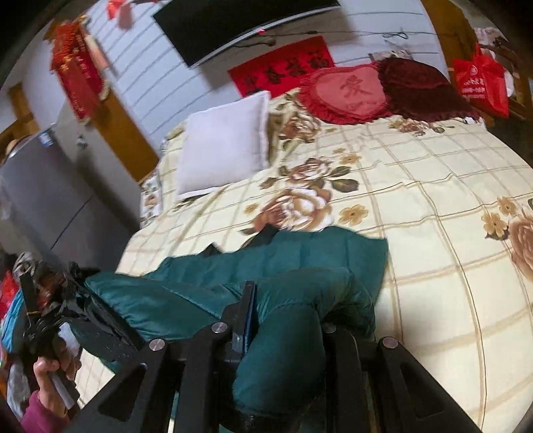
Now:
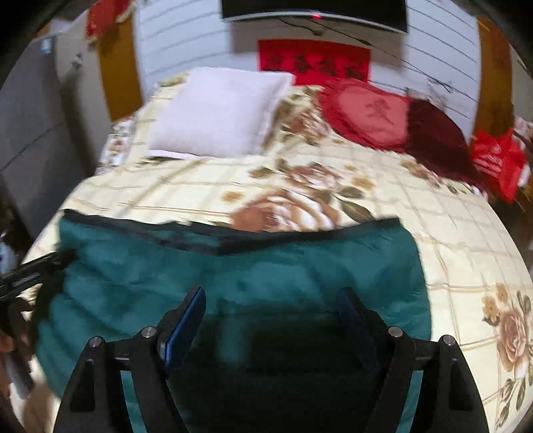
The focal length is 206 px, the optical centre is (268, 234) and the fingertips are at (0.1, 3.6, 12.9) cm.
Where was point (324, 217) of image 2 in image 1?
[319, 199]
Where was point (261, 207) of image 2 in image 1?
[272, 208]
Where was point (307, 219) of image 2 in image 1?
[306, 205]
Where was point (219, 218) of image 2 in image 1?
[244, 226]
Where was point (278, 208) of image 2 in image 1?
[284, 204]
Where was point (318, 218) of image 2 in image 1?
[314, 201]
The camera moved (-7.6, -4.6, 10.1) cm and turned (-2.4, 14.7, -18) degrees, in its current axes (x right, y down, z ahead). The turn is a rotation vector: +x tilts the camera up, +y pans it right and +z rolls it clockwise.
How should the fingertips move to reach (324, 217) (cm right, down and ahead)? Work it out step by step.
In image 1: (319, 199)
Lens distortion: small
Corrected for the turn = (319, 199) rotated by (2.4, -14.7, 18) degrees = (275, 200)
Shift in x = 275 - 324 = -49 px
Pixels from centre = 275 - 268 = 7 px
Depth = (focal length * move right - pixels from centre * move ahead) / shift = (206 * (-7.6) - 7 * 10.1) / (-49) = (-1565.6 - 70.7) / (-49) = -1636.3 / (-49) = 33.4 cm
Right of the camera: about 9.4 cm
Down from the camera: about -2.8 cm
From the fingertips = (right, down, depth) - fingertips = (9.4, -2.8, 33.4) - (0.1, 3.6, 12.9) = (9.3, -6.4, 20.5) cm
Between the fingers? no
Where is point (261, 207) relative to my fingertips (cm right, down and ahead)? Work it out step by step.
In image 1: (272, 208)
Lens distortion: small
Corrected for the turn = (272, 208) rotated by (2.4, -14.7, 18) degrees = (229, 193)
Shift in x = 229 - 261 = -32 px
Pixels from centre = 229 - 268 = -39 px
Depth = (focal length * move right - pixels from centre * move ahead) / shift = (206 * (-7.6) - (-39) * 10.1) / (-32) = (-1565.6 - (-393.9)) / (-32) = -1171.7 / (-32) = 36.6 cm
Right of the camera = (x - centre x) * depth / focal length = (261 - 268) * 36.6 / 206 = -1.2 cm
Down from the camera = (y - centre y) * depth / focal length = (207 - 234) * 36.6 / 206 = -4.8 cm
From the fingertips = (right, down, depth) - fingertips = (-1.2, -4.8, 36.6) - (0.1, 3.6, 12.9) = (-1.3, -8.4, 23.7) cm
Between the fingers? no
